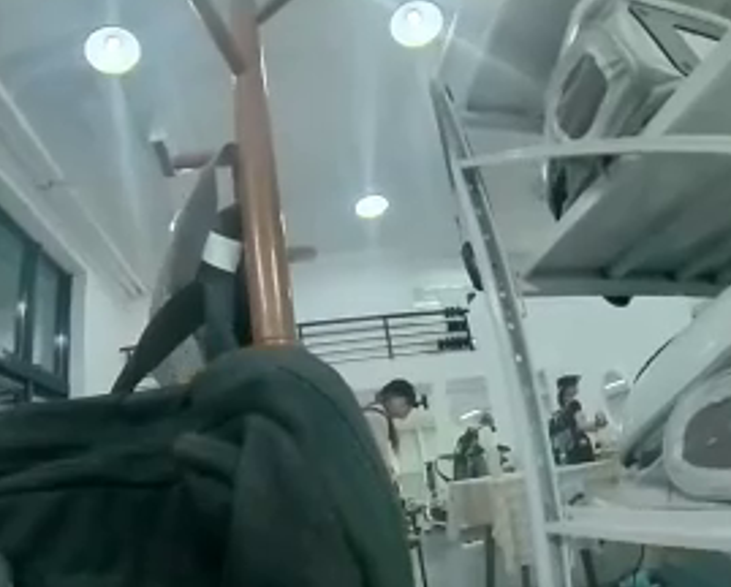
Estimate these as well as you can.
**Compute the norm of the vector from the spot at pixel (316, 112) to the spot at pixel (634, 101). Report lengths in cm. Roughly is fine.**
446 cm

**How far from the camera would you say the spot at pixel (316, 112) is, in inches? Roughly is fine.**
176 in

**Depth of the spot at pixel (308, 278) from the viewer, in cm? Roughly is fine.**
645 cm

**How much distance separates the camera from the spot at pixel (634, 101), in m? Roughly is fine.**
0.43 m

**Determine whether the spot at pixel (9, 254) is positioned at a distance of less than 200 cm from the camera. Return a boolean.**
False

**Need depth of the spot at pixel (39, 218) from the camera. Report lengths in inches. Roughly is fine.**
169 in

